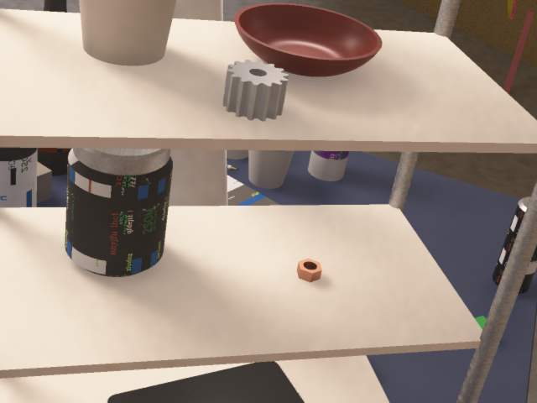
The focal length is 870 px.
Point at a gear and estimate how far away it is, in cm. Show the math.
Location: (255, 90)
Edges: (225, 86), (284, 94)
Apparent size = √((284 − 225)² + (94 − 86)²) = 60 px
True size ≈ 3.4 cm
Depth = focal length × true size ÷ apparent size = 870 × 3.4 ÷ 60 = 49.3 cm
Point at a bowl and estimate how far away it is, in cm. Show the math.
Location: (306, 39)
Edges: (236, 26), (375, 54)
Apparent size = √((375 − 236)² + (54 − 26)²) = 142 px
True size ≈ 8.8 cm
Depth = focal length × true size ÷ apparent size = 870 × 8.8 ÷ 142 = 53.9 cm
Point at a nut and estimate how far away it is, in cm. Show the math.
Location: (309, 270)
Edges: (297, 270), (321, 270)
Apparent size = 321 − 297 = 24 px
True size ≈ 1.8 cm
Depth = focal length × true size ÷ apparent size = 870 × 1.8 ÷ 24 = 65.2 cm
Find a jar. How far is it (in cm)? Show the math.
Location: (117, 208)
Edges: (66, 210), (167, 214)
Apparent size = √((167 − 66)² + (214 − 210)²) = 101 px
True size ≈ 6.7 cm
Depth = focal length × true size ÷ apparent size = 870 × 6.7 ÷ 101 = 57.7 cm
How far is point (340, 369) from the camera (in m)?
0.79
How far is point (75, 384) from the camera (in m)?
0.72
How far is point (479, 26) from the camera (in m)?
4.90
